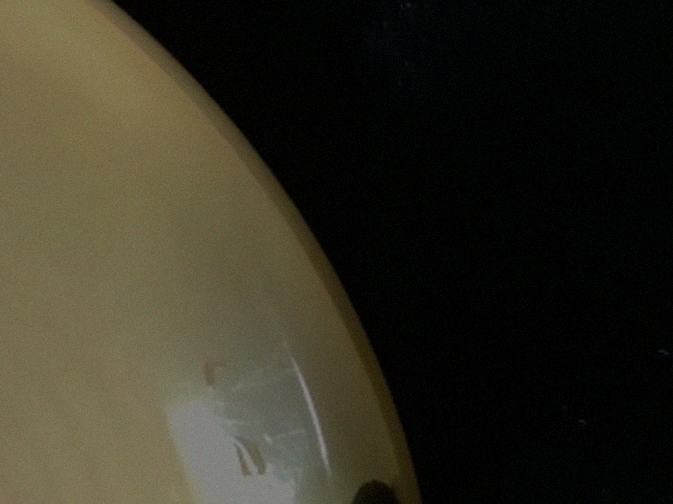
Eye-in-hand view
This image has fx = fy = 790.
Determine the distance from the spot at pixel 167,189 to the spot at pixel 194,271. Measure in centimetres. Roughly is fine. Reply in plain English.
The distance is about 1 centimetre.
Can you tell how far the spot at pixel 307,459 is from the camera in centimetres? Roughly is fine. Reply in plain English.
It's roughly 10 centimetres from the lens.
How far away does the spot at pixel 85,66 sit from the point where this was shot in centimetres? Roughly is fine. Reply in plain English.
10 centimetres.
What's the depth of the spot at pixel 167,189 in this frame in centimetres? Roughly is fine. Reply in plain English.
Its depth is about 10 centimetres.
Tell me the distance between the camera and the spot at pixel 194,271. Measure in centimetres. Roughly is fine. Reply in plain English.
That's 10 centimetres.
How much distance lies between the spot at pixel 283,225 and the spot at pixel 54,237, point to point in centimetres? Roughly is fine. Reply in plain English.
It's about 3 centimetres.
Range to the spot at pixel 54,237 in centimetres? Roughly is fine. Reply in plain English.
About 10 centimetres.
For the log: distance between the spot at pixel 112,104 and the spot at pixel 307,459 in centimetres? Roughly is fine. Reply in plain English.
It comes to 5 centimetres.
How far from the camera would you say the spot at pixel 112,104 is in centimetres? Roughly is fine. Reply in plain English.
I'd estimate 10 centimetres.
